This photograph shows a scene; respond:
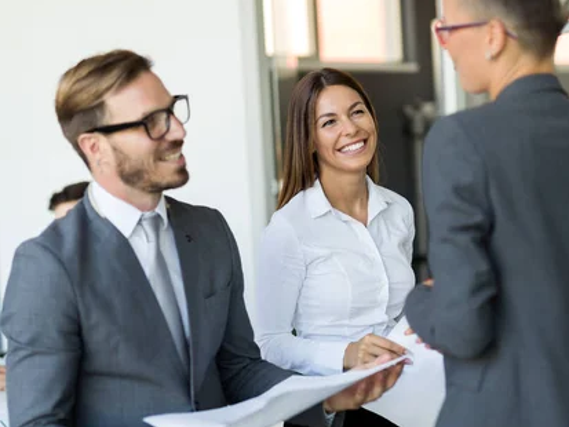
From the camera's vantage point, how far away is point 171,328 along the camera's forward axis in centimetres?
165

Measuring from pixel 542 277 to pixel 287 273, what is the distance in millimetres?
1024

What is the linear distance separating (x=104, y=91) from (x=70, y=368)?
0.47 meters

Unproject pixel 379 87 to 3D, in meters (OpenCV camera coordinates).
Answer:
(0.73, -0.97, 7.34)

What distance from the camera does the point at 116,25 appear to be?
5.30 metres

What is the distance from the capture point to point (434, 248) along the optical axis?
1.27 m

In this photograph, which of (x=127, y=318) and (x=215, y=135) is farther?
(x=215, y=135)

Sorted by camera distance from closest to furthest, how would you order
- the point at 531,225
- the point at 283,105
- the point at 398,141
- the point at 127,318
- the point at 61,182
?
the point at 531,225 < the point at 127,318 < the point at 283,105 < the point at 61,182 < the point at 398,141

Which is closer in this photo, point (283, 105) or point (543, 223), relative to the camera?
point (543, 223)

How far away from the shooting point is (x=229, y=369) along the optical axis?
183cm

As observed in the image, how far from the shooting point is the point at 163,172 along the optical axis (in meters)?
1.62

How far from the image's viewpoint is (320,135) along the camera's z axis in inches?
91.9

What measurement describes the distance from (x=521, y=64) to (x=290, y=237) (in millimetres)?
992

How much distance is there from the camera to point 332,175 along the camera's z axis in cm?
236

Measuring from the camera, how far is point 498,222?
1242mm

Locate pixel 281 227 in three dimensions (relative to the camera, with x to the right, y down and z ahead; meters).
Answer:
(-0.01, 0.03, 2.26)

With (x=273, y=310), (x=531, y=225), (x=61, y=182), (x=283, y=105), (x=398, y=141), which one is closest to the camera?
(x=531, y=225)

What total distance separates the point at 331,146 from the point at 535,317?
3.73 ft

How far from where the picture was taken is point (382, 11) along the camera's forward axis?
7.29 metres

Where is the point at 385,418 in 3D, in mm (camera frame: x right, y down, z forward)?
(223, 454, 2111)

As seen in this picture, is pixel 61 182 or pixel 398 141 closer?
pixel 61 182

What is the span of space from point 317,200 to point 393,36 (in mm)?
5464

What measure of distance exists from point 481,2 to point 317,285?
1025 millimetres
